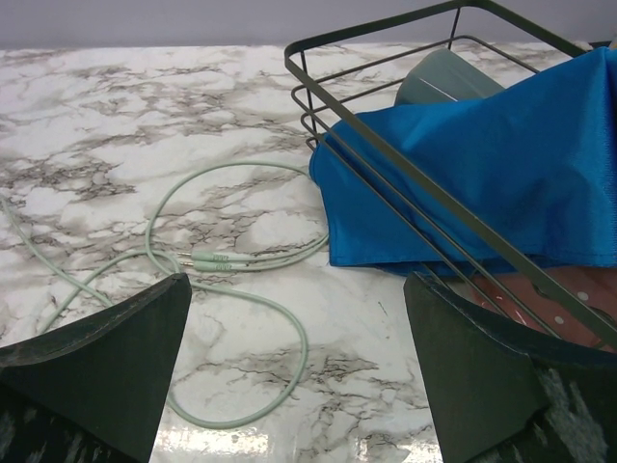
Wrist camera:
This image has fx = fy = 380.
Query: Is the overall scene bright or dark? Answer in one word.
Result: Bright
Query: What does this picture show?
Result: A gripper is over a tabletop where a pale green cable lies loosely beside a wire basket holding a blue cloth and other items.
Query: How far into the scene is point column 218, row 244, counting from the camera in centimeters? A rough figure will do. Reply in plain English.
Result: Point column 218, row 244 is at a depth of 36 centimetres.
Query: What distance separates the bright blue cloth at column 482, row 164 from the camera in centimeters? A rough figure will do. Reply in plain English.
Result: Measured from the camera, the bright blue cloth at column 482, row 164 is 22 centimetres away.
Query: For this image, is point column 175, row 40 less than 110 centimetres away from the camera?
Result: Yes.
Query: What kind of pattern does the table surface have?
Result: It has a white marble look with grey-brown veins.
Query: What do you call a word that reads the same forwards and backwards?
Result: It is called a palindrome.
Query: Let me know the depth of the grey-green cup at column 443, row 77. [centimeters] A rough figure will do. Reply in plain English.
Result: The z-distance from the camera to the grey-green cup at column 443, row 77 is 33 centimetres.
